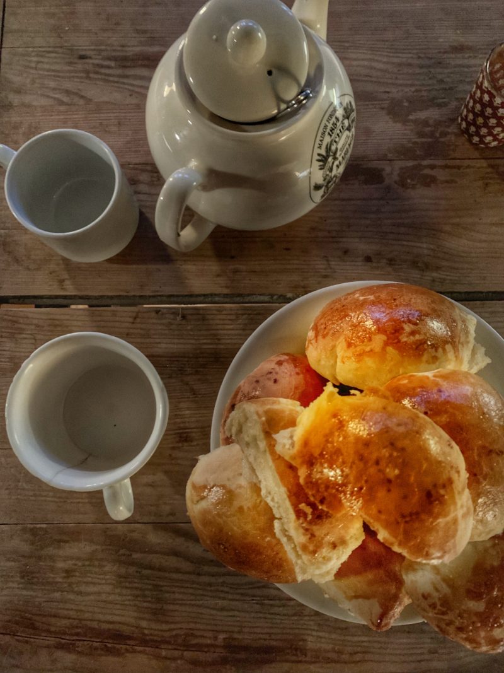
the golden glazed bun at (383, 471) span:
93 mm
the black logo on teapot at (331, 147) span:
63 mm
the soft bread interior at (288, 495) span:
92 mm
